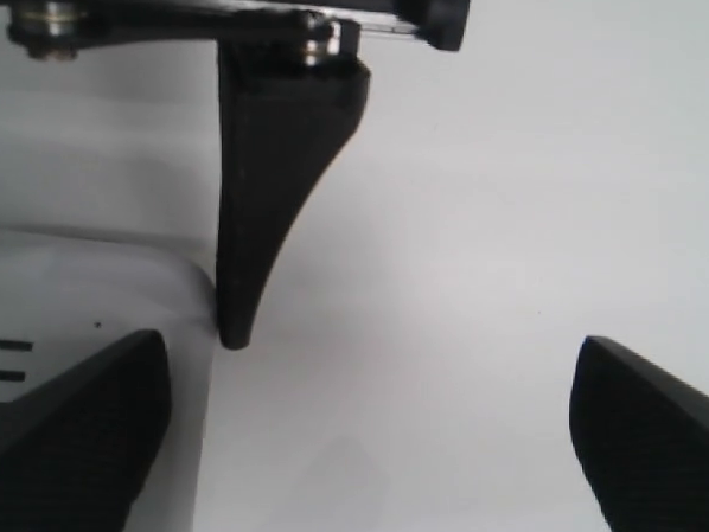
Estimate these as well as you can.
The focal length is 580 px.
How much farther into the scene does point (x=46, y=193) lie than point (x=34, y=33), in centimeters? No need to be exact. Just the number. 9
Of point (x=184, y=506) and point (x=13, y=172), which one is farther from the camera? point (x=13, y=172)
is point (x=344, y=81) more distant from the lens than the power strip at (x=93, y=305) no
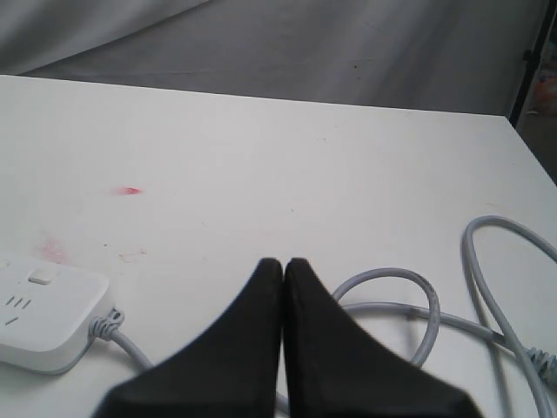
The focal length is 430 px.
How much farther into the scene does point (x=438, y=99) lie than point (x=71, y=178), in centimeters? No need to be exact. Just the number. 76
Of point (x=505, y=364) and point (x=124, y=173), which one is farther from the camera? point (x=124, y=173)
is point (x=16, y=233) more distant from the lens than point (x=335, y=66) no
